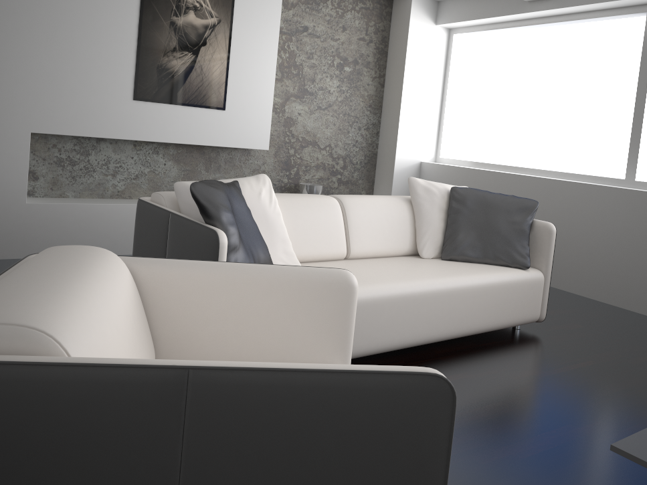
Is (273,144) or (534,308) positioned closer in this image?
(534,308)

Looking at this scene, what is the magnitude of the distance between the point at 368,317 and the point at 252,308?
3.60 ft

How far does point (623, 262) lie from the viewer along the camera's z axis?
14.3ft

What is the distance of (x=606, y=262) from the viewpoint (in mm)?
4474

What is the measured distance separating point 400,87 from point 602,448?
13.6ft

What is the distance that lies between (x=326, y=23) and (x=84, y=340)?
16.0 ft

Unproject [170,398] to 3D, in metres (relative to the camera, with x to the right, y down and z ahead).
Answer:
(-0.24, 0.25, 0.97)

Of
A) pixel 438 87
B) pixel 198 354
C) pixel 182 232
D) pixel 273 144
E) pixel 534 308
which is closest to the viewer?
pixel 198 354

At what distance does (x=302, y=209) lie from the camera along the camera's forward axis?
315 cm

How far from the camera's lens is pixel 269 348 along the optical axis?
5.66ft

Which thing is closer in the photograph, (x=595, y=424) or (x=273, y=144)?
(x=595, y=424)

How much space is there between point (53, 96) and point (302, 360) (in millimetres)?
3149

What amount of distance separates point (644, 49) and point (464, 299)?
2.73 metres

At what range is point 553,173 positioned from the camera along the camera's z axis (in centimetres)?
502

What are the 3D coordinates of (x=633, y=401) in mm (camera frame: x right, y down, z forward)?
(1383, 701, 2740)

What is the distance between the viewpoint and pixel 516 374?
2.91 meters

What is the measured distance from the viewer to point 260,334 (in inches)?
67.4

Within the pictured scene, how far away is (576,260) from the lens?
4674 mm

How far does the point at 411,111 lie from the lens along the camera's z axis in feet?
19.1

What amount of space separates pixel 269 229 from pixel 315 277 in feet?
3.96

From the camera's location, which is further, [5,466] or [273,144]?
[273,144]

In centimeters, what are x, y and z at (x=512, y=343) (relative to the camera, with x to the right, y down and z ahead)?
(105, 55, 336)

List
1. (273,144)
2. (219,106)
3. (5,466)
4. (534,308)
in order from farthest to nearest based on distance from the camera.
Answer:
1. (273,144)
2. (219,106)
3. (534,308)
4. (5,466)
